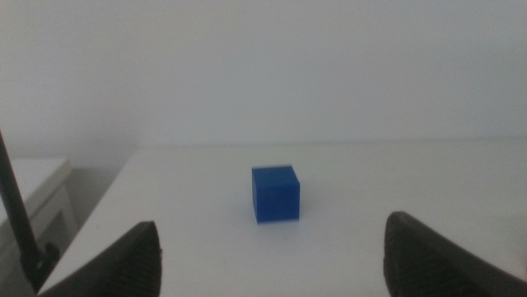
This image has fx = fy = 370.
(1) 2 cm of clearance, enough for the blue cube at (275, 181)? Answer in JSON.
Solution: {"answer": false}
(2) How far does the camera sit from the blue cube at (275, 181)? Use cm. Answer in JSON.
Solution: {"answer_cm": 44.9}
